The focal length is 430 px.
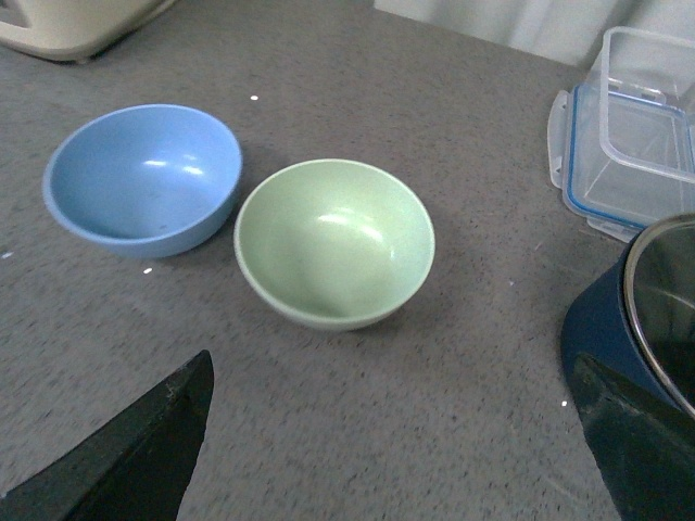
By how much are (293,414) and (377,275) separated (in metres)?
0.119

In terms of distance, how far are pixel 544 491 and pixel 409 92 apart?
0.391 m

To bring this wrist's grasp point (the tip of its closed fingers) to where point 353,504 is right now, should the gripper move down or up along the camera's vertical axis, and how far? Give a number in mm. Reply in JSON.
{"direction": "down", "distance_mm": 120}

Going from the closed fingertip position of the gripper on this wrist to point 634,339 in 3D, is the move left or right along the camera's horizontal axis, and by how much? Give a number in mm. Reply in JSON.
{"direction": "right", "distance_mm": 148}

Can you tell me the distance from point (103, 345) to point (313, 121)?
0.278 meters

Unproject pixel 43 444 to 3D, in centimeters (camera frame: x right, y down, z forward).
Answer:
(-18.4, 10.8, 25.9)

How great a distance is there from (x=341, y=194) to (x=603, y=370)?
10.66 inches

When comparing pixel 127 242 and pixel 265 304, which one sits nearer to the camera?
pixel 127 242

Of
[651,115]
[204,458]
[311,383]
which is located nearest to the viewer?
[204,458]

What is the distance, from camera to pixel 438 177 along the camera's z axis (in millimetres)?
406

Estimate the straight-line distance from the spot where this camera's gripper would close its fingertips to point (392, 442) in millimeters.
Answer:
199

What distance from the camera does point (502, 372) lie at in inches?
12.11

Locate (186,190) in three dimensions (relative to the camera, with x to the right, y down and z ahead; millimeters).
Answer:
(-137, -64, 365)

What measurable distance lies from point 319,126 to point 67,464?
403mm

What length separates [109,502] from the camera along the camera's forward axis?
0.207ft

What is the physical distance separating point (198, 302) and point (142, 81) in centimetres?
27.2

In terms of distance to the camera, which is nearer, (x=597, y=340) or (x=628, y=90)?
(x=597, y=340)

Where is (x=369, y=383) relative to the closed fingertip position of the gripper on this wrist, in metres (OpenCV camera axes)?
(0.007, 0.058, 0.195)

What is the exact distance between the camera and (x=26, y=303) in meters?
0.306

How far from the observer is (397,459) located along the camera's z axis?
271 millimetres

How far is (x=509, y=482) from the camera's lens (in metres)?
0.269

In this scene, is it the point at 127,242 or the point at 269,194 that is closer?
the point at 127,242

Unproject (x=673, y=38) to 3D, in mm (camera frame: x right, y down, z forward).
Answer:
(344, -240, 453)

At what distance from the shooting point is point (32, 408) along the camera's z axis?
0.885 ft

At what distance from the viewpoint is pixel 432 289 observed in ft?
1.115

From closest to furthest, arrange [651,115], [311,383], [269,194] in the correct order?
[311,383], [269,194], [651,115]

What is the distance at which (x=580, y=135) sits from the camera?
16.30 inches
